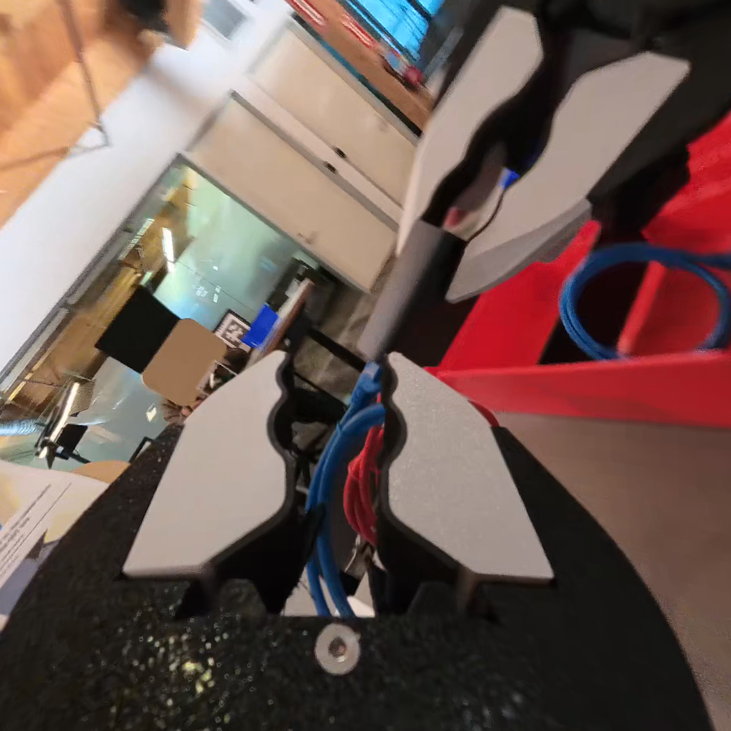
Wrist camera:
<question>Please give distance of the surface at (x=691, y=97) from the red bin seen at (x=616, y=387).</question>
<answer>roughly 20.3cm</answer>
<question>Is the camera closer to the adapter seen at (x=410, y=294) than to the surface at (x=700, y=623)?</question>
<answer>yes</answer>
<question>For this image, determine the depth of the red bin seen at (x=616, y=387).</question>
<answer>Somewhere near 28.3cm.</answer>
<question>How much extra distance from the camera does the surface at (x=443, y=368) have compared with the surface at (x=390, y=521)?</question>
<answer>39.5cm behind.</answer>
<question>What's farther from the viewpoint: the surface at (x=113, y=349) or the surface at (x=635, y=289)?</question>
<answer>Probably the surface at (x=113, y=349).</answer>
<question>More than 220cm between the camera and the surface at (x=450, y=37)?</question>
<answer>yes</answer>
